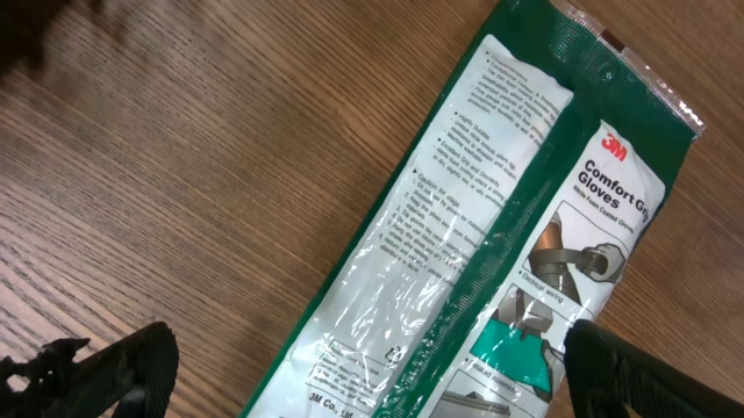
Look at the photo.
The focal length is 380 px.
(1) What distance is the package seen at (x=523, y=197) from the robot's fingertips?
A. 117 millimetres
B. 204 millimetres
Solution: A
